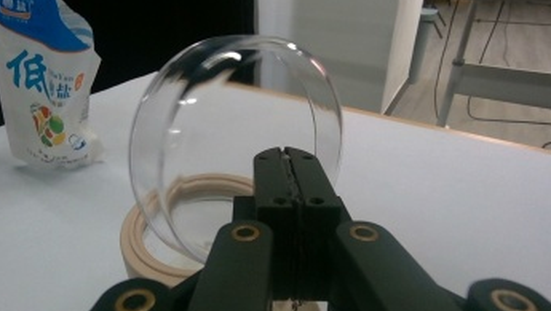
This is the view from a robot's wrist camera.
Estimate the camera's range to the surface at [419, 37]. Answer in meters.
2.33 metres
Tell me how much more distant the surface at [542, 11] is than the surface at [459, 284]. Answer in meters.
3.60 metres
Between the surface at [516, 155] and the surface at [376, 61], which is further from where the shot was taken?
The surface at [376, 61]
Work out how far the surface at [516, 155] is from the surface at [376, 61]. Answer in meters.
1.38 metres
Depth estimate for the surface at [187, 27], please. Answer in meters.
1.47 metres
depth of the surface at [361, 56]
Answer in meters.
1.70 metres
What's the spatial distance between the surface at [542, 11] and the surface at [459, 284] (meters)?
4.78 metres
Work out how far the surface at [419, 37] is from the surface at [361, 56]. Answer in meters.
0.87 metres
